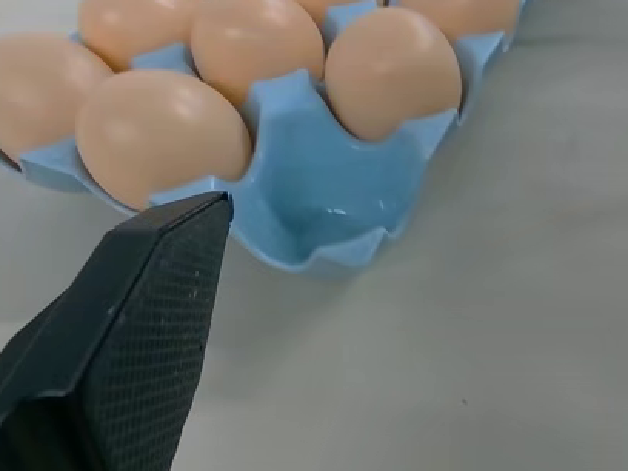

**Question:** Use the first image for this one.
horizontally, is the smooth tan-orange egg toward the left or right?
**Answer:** left

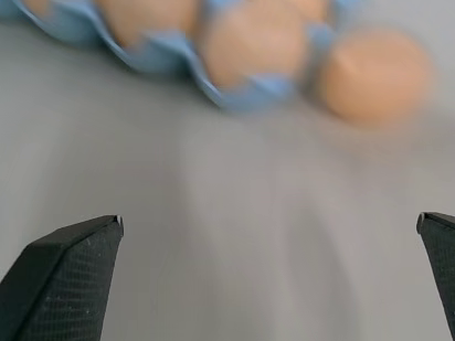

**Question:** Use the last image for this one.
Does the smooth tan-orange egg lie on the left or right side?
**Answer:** right

